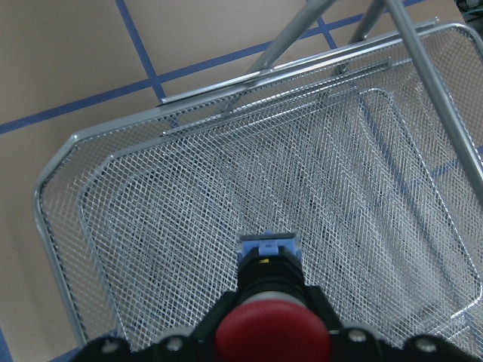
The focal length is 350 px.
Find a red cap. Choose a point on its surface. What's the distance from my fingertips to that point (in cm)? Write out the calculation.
Where the fingertips would meet: at (268, 307), depth ≈ 16.0 cm
Red cap: at (274, 329), depth ≈ 11.8 cm
Forward = object depth - fingertip depth = 11.8 - 16.0 = -4.2 cm
Right of the fingertips ≈ -0.1 cm
Down from the fingertips ≈ -0.8 cm
Total distance = √(forward² + right² + down²) = √((-4.2)² + (-0.1)² + (-0.8)²) = 4.3 cm
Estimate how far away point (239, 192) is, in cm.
36.1
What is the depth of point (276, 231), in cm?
36.0
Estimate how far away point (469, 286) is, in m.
0.382
